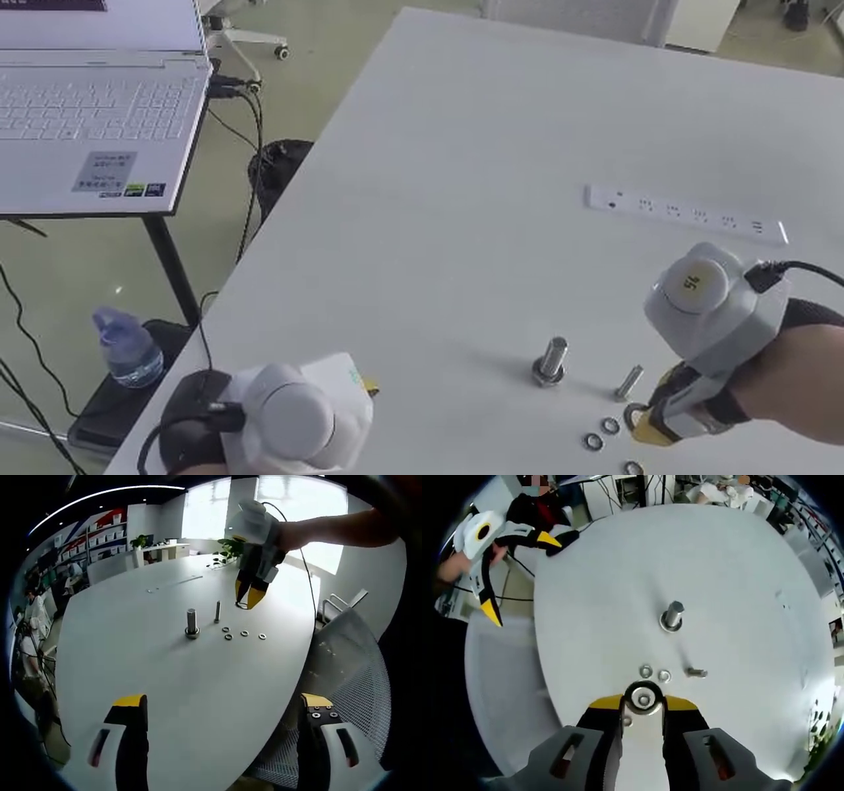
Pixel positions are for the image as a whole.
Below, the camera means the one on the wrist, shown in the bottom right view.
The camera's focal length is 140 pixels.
### Depth reading at the spot at column 696, row 697? I need it in centimetres.
19.3 centimeters

### In this picture, how far from the camera is the spot at column 722, row 623? I need it in centimetres.
21.6 centimeters

### please estimate depth for the spot at column 597, row 571
I need it in centimetres.
26.0 centimeters

### Please tell me the depth of the spot at column 631, row 605 as seen from the camera. I need it in centimetres.
23.6 centimeters

### Tell me the distance between the camera and the spot at column 672, row 549. I need it in centimetres.
26.1 centimeters

### How far away from the viewer does the spot at column 707, row 710 sit? I need it in centimetres.
18.6 centimeters

### Can you tell how far the spot at column 668, row 625 is from the camera? I need it in centimetres.
20.4 centimeters

### How far is the spot at column 722, row 623 to the spot at column 597, row 571? I need it in centimetres.
26.1 centimeters

